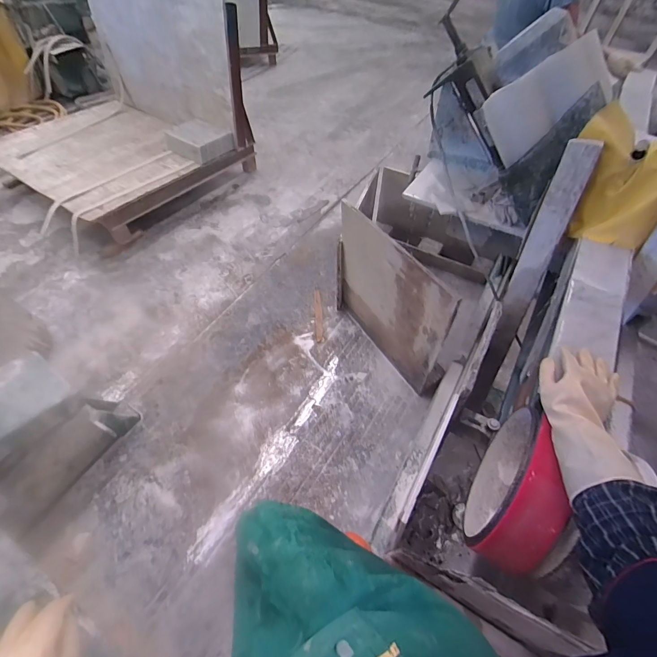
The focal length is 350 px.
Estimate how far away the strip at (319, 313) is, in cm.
167.9
